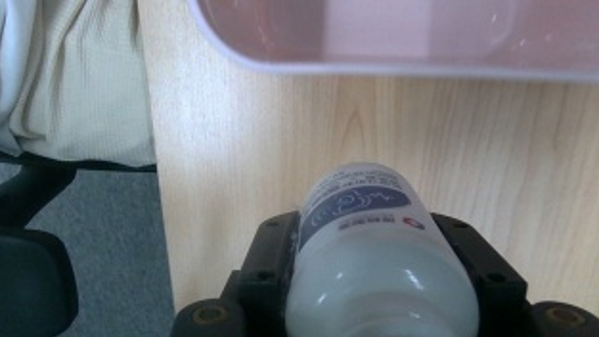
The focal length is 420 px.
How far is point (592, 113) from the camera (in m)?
0.26
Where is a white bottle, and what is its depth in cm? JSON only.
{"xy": [381, 314], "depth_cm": 6.3}
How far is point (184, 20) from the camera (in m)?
0.24
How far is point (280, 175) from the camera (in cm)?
27.0
